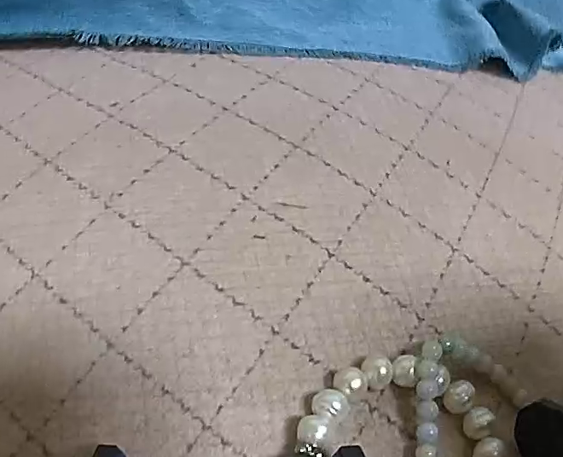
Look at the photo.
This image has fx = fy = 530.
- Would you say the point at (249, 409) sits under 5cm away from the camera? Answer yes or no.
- No.
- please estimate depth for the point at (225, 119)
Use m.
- Maybe 0.205m.
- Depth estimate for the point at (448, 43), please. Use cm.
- 28.1cm from the camera.
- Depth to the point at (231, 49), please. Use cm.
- Close to 24.6cm.
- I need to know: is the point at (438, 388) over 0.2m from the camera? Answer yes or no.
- No.
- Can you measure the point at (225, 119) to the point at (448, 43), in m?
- I'd say 0.156m.
